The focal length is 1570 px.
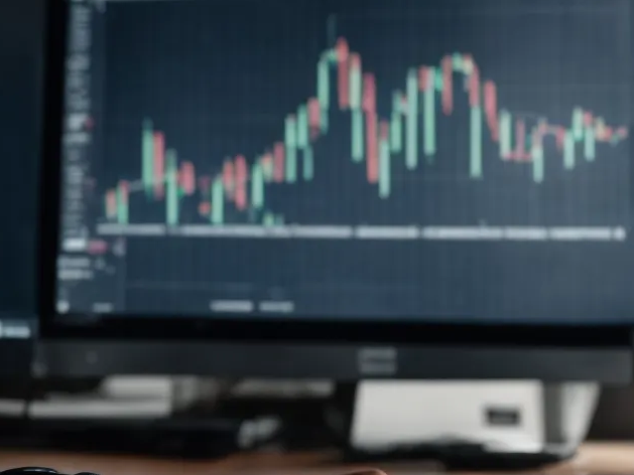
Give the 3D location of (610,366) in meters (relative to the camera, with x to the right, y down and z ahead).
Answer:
(0.30, 0.13, 1.72)

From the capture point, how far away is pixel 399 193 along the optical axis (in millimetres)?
1729

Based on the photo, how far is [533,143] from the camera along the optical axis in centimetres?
171

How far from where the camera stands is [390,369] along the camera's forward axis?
1.72 m

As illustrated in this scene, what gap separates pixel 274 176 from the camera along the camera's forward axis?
174 cm

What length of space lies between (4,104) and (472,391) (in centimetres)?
64

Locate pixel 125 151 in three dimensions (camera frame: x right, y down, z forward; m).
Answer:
(-0.21, -0.10, 1.75)

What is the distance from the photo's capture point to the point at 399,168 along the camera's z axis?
173cm

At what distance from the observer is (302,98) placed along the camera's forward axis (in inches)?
68.3

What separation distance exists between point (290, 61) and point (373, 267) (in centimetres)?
24

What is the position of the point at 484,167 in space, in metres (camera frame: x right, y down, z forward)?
(0.18, -0.08, 1.72)

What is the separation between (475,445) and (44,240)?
0.51 metres

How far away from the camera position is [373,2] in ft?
5.68

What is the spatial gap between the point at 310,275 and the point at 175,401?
0.33m

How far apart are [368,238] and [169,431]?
0.98ft

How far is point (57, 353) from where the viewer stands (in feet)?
5.77

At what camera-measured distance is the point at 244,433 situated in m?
1.70

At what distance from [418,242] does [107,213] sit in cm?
34
